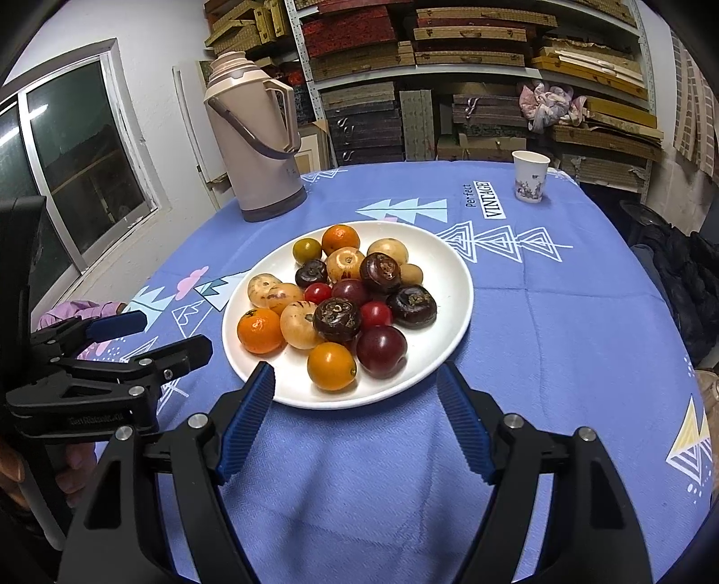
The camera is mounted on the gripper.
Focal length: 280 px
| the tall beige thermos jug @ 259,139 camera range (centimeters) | 44.4 |
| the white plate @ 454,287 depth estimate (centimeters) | 26.1 |
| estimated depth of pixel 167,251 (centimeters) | 122.6 |
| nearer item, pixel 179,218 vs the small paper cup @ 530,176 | small paper cup @ 530,176 |
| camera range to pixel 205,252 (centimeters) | 49.4 |
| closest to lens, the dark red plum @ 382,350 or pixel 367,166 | dark red plum @ 382,350 |
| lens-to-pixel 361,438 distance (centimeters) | 19.0 |
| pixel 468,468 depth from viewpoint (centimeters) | 15.3 |
